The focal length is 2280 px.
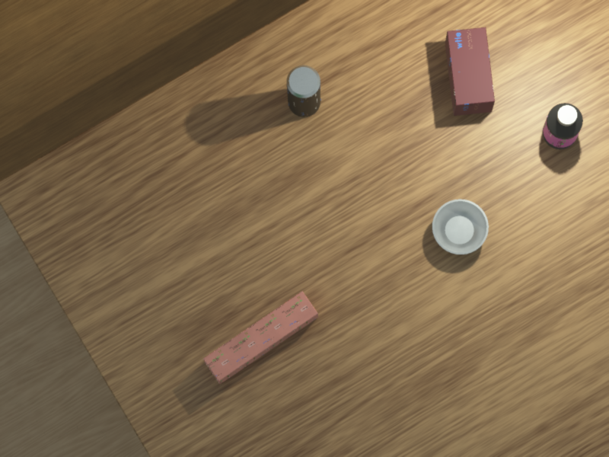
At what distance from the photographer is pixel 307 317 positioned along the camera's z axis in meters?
3.597

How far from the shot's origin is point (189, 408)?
11.846 ft

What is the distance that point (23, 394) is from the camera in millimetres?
4555

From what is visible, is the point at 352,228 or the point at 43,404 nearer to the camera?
the point at 352,228

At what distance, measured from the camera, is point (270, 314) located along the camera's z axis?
359.8 centimetres

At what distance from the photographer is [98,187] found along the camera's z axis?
12.075 feet

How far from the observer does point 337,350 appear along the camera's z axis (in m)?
3.626

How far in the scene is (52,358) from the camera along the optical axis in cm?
456.8

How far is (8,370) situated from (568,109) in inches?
58.51

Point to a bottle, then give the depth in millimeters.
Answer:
(562, 126), 3586 millimeters

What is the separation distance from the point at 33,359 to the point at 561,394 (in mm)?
1348

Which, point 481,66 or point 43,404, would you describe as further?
point 43,404

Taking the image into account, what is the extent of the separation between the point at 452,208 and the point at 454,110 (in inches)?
6.17

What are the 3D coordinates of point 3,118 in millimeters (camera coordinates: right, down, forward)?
(-503, -184, 3814)

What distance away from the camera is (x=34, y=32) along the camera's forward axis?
3504mm

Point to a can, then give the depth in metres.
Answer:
(304,91), 3.569 metres

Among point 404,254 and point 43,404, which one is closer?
point 404,254

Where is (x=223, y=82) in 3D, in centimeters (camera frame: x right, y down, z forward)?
(-13.2, -23.7, 371.1)

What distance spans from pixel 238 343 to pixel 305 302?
12.4cm
